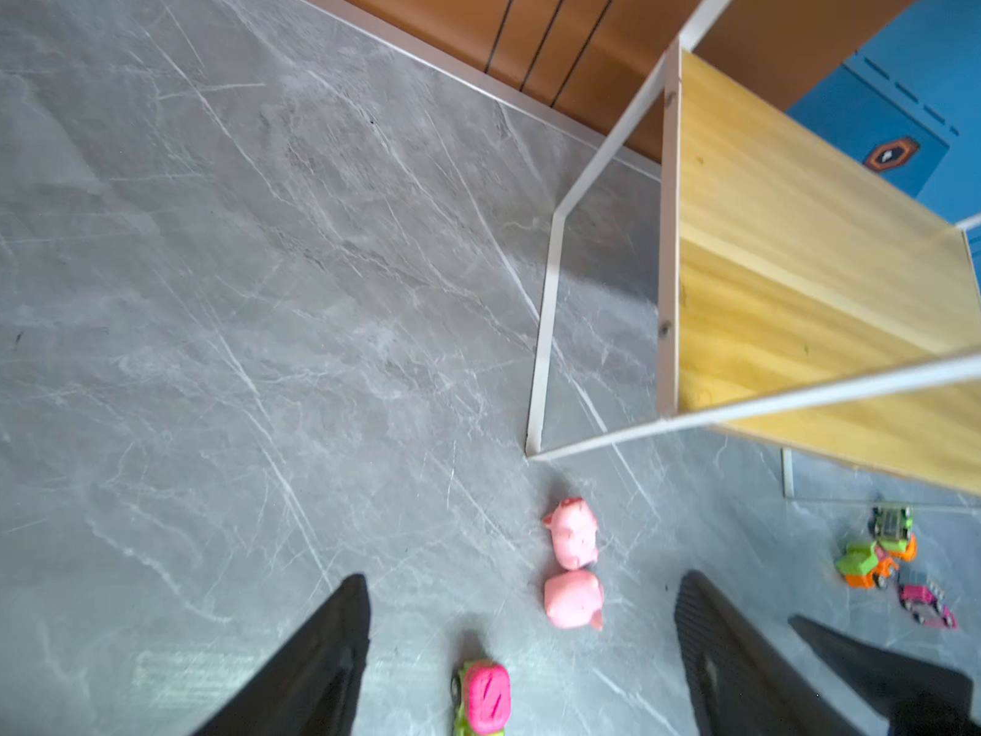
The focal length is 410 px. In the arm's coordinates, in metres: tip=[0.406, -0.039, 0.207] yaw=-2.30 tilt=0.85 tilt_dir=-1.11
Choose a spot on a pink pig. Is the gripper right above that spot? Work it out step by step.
Pink pig: pixel (572, 525)
Where the gripper would land: (403, 535)
Error right in the image ≈ 0.108 m
Error up in the image ≈ 0.004 m
Image right, in the arm's axes = (cos(yaw), sin(yaw)) = (cos(-2.30), sin(-2.30)) = (-0.666, -0.746)
Image up, in the arm's axes = (-sin(yaw), cos(yaw)) = (0.746, -0.666)
Move = error right * image right + error up * image up = 0.108 * (-0.666, -0.746) + 0.004 * (0.746, -0.666) = (-0.069, -0.083) m
New position = tip + move = (0.406, -0.039) + (-0.069, -0.083) = (0.337, -0.122) m
Length of the move = sqrt((-0.069)^2 + (-0.083)^2) = 0.108 m
Lined up (within 0.02 m)? 0.108 >= 0.02, so no
